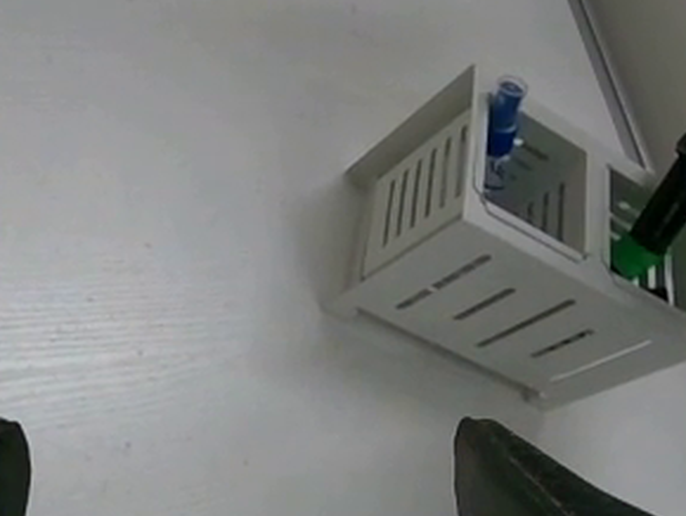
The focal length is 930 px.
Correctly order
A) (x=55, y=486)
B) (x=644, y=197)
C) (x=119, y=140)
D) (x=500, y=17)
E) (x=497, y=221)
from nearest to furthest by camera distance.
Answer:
(x=55, y=486) < (x=497, y=221) < (x=119, y=140) < (x=644, y=197) < (x=500, y=17)

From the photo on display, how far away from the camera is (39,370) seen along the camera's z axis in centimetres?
44.4

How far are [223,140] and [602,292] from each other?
237 mm

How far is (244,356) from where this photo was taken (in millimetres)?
517

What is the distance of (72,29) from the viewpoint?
1.760 feet

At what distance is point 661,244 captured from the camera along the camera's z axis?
0.545 metres

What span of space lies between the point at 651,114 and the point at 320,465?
1.713 feet

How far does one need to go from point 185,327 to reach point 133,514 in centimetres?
10.7

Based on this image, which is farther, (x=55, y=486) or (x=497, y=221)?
(x=497, y=221)

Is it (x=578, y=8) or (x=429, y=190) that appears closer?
(x=429, y=190)

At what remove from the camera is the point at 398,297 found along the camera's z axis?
538 mm

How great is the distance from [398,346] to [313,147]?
0.460 feet

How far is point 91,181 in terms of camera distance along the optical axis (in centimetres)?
50.4

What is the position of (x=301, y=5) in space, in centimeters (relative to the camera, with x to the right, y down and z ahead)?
(-3.0, -17.3, 65.5)

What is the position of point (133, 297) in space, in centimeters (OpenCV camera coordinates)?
(-11.3, 2.1, 49.1)

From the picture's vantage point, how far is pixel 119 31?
55.5 centimetres

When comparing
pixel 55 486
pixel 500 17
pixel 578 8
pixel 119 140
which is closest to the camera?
pixel 55 486

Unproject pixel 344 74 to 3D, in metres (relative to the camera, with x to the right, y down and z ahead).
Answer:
(0.000, -0.125, 0.652)

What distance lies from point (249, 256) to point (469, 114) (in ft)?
0.486

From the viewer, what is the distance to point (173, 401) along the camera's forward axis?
0.480 metres

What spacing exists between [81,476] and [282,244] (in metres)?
0.193

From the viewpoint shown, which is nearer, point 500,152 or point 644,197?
point 500,152

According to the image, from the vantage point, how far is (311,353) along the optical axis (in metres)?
0.544
